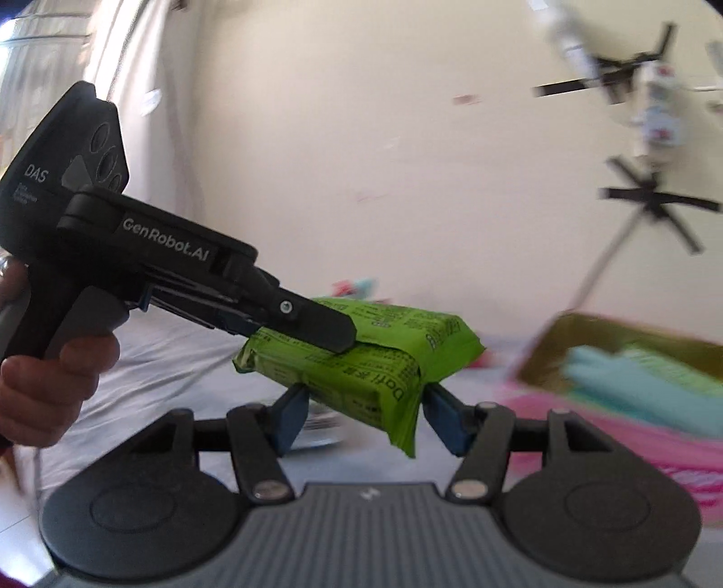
Measured from the camera, the farther of the surface at (378, 59) and the surface at (580, 138) is the surface at (378, 59).
Judging by eye, the surface at (417, 279) is 60 cm from the camera.
The surface at (642, 204) sits 38 cm from the camera.
The distance between the camera and the surface at (451, 298) comes out to 58 cm.
The distance separating the surface at (378, 59) and the surface at (451, 298) is roughly 48 cm.
